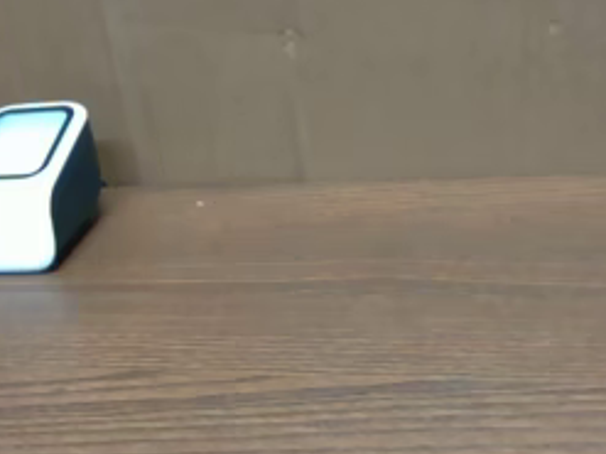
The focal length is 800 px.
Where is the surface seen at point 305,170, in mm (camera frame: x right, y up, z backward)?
(2, 46, -655)

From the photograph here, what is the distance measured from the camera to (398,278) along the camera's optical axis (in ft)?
1.644

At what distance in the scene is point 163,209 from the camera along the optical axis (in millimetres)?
643

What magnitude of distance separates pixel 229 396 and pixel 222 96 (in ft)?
0.983

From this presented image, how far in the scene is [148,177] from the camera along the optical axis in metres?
0.693

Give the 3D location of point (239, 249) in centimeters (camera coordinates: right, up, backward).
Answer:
(-4.5, -1.5, -56.3)

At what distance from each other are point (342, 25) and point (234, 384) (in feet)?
0.977

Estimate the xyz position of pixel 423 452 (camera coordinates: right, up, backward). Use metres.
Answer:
(0.055, -0.102, -0.360)

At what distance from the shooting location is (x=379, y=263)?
20.49 inches

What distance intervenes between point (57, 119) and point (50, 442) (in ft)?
0.947

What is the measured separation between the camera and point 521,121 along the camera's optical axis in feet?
1.961

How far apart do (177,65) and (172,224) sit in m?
0.130

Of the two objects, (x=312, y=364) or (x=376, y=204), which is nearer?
(x=312, y=364)

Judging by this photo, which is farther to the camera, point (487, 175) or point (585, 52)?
point (487, 175)

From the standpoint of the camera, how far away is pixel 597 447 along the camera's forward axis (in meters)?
0.349

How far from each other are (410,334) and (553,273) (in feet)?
0.349

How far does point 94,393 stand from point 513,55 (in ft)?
1.222

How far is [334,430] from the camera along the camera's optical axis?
1.245 ft

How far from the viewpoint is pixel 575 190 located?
1.917ft

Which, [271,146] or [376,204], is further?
[271,146]

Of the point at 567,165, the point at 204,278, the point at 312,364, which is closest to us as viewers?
the point at 312,364

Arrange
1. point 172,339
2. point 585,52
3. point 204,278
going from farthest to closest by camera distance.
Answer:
point 585,52 → point 204,278 → point 172,339

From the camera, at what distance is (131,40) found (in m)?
0.638
